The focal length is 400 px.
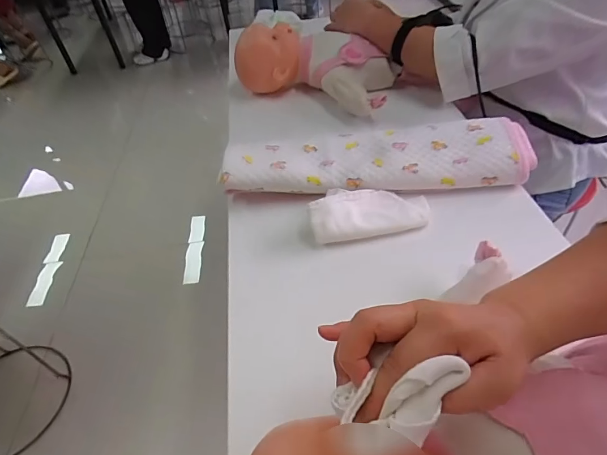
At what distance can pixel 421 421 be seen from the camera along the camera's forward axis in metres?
0.20

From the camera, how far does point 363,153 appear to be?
0.54 metres

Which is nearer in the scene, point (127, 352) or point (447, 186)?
point (447, 186)

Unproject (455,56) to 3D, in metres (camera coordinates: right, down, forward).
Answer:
(0.243, -0.273, 0.633)

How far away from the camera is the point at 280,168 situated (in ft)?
1.72

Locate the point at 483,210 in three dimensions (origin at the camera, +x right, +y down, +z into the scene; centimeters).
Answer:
(22.8, -2.1, 50.1)

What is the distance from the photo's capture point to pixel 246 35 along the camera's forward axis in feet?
2.29

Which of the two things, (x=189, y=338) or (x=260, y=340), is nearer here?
(x=260, y=340)

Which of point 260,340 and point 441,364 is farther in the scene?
point 260,340

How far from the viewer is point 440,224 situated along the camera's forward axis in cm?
48.8

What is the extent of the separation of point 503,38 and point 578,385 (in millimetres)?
524

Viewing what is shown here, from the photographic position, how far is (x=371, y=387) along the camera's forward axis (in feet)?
0.71

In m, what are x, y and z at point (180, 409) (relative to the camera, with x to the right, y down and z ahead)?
(-0.393, 0.585, 1.281)

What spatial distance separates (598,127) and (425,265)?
551 mm

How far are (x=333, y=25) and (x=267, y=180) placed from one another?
0.43 metres

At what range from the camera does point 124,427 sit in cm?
119.0

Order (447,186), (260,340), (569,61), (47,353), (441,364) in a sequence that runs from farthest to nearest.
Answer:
(47,353) → (569,61) → (447,186) → (260,340) → (441,364)

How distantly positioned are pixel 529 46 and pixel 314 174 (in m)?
0.39

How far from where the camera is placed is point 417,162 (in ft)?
1.72

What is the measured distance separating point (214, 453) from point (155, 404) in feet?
0.78

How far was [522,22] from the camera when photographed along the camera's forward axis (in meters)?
0.59

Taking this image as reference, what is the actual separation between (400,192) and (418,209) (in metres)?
0.04

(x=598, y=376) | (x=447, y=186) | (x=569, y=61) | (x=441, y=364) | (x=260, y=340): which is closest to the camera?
(x=441, y=364)
